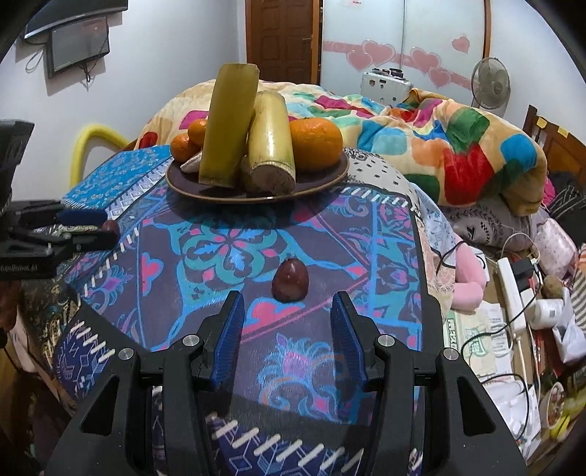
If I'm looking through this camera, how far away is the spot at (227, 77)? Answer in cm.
approx. 14 centimeters
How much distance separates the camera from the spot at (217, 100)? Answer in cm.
approx. 15 centimeters
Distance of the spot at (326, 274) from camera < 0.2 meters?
yes
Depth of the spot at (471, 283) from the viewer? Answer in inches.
approx. 12 inches
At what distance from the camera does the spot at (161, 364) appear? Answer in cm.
approx. 7 centimeters
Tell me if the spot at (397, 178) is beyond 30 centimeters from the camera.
no
